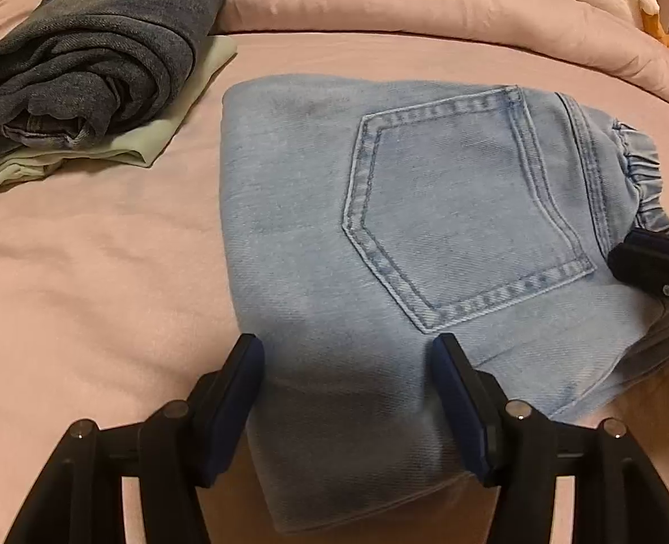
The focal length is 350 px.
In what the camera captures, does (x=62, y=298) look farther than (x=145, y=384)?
Yes

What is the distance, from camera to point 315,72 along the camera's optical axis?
0.261 metres

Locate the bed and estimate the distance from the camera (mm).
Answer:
(68, 270), 152 mm

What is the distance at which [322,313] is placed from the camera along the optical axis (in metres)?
0.118

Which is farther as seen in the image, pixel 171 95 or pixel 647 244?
pixel 171 95

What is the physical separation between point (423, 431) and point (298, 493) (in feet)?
0.146

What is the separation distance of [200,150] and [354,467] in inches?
7.84

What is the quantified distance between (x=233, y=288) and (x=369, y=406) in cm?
6.6

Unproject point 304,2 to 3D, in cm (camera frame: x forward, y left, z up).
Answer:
(28.5, 3.6, 28.1)

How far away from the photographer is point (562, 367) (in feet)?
0.327

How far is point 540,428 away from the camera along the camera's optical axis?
0.064 m

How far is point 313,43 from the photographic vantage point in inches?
11.89

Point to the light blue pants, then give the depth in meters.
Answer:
(408, 236), 0.133 meters

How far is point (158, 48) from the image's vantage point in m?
0.162

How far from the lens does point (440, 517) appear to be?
0.095 metres

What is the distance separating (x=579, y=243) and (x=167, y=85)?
253 millimetres

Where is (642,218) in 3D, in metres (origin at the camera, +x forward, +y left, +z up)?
(0.123, -0.155, 0.025)

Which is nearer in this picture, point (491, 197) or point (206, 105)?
point (491, 197)

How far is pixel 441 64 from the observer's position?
0.277 metres
